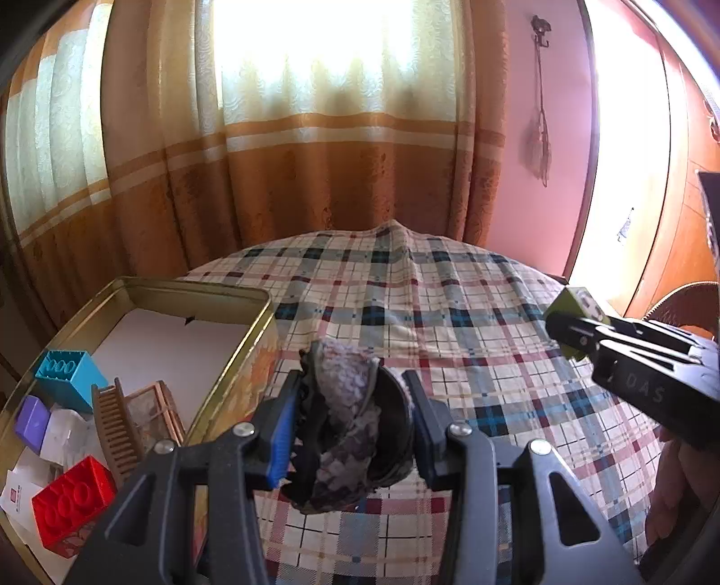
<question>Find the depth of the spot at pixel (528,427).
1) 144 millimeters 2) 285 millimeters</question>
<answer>1)</answer>
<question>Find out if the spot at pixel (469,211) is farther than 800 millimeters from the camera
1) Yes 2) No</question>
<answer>2)</answer>
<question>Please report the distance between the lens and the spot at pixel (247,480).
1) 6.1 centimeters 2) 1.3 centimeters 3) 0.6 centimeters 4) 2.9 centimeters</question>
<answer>1)</answer>
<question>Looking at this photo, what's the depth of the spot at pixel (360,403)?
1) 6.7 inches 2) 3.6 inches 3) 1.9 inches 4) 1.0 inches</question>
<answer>2)</answer>
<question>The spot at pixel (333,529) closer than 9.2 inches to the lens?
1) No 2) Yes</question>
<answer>2)</answer>
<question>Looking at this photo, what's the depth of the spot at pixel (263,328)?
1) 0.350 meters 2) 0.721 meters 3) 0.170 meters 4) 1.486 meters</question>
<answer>3)</answer>
